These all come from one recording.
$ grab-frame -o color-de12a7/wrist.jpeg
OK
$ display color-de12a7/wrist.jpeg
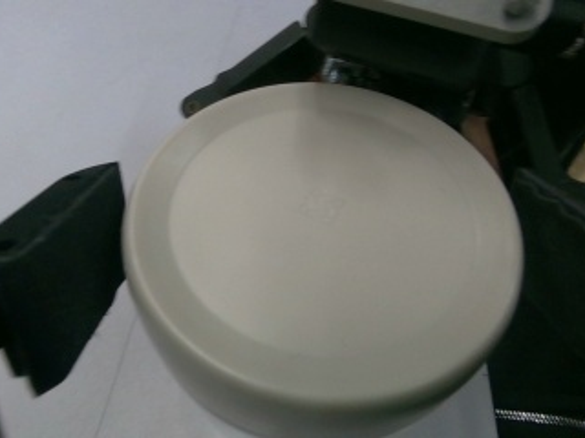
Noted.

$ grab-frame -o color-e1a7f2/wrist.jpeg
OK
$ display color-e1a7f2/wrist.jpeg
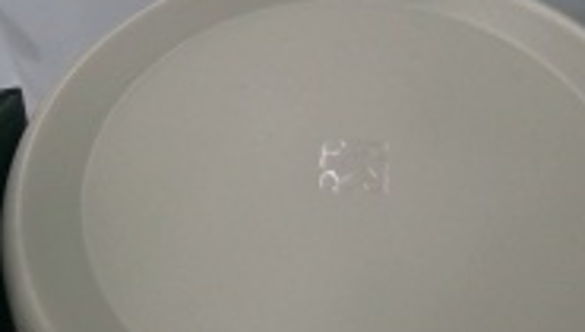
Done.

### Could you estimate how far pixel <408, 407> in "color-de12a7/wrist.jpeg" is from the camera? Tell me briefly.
6.0 cm.

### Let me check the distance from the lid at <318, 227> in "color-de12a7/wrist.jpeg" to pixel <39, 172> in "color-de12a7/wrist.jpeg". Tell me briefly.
approx 27.7 cm

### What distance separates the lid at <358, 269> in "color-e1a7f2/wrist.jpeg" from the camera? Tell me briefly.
Estimated at 7.3 cm.

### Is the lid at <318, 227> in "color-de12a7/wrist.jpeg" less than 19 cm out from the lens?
yes

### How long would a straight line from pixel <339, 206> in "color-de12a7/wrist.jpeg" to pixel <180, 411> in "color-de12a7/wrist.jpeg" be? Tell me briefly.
Roughly 17.2 cm in a straight line.

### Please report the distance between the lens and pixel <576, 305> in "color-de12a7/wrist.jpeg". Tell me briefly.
7.3 cm, roughly.

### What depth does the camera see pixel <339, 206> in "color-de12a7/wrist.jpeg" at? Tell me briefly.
Around 7.9 cm.

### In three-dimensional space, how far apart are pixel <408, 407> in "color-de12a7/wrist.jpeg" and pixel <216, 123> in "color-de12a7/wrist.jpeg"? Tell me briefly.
~6.9 cm

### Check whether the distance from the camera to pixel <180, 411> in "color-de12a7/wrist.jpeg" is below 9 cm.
no

